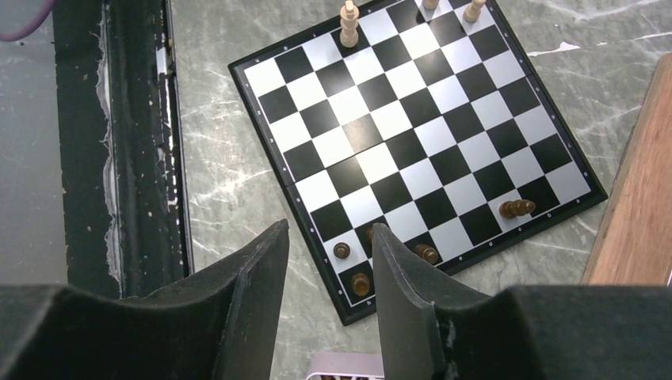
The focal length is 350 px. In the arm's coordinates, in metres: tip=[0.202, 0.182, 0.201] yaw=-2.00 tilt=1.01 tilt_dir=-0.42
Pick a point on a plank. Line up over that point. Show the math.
Plank: at (631, 255)
Going straight down, the gripper lands at: (340, 235)
Offset right in the picture ~ 0.275 m
Offset up in the picture ~ -0.020 m
Picture right, in the arm's axes = (cos(yaw), sin(yaw)) = (cos(-2.00), sin(-2.00)) = (-0.416, -0.909)
Picture up, in the arm's axes = (-sin(yaw), cos(yaw)) = (0.909, -0.416)
Move = offset right * picture right + offset up * picture up = 0.275 * (-0.416, -0.909) + (-0.020) * (0.909, -0.416) = (-0.133, -0.242) m
Target = tip + move = (0.202, 0.182) + (-0.133, -0.242) = (0.069, -0.060) m
Length of the move = sqrt((-0.133)**2 + (-0.242)**2) = 0.276 m
Lined up to begin with (within 0.02 m)? 0.276 >= 0.02, so no
